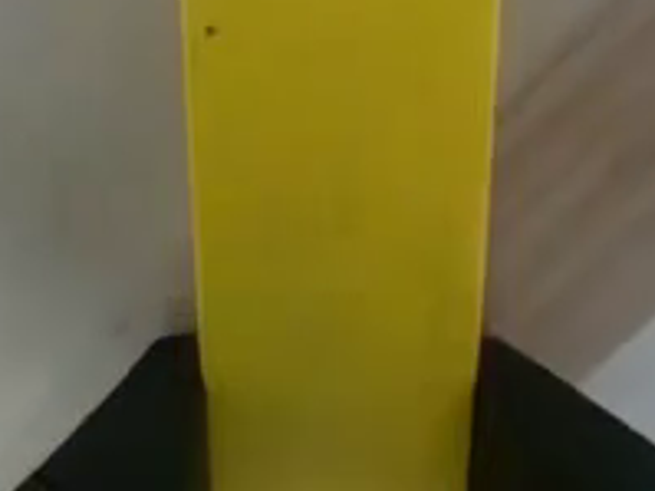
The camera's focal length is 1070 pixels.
Of the spot at 521,242 and the spot at 475,64, the one sitting further away is the spot at 521,242.
Comparing the spot at 508,321 with the yellow bar @ 343,169, the object at greater depth is the spot at 508,321.
The picture puts the spot at 590,110 at a depth of 0.101 meters.
